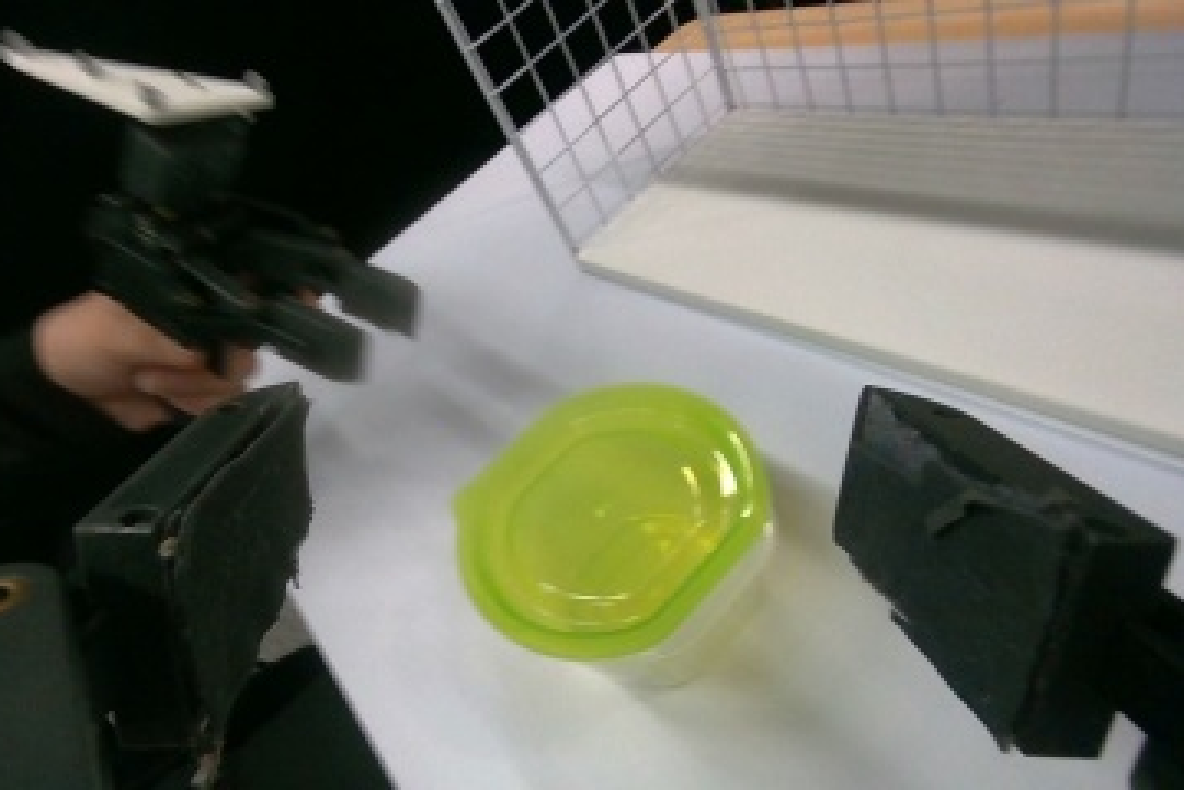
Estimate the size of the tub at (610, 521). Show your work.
Actual size: about 9.7 cm
Edge pixels: (527, 648), (700, 399)
Size in pixels = sqrt((700 - 527)^2 + (648 - 399)^2) = 303 px
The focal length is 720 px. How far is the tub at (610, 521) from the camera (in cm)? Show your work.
Distance = focal length * actual size / size in pixels = 720 * 9.7 / 303 = 23.0 cm
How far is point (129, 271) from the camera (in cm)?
28.9
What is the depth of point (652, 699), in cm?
24.7
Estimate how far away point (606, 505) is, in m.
0.235
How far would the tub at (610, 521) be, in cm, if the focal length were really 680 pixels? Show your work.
Distance = focal length * actual size / size in pixels = 680 * 9.7 / 303 = 21.8 cm
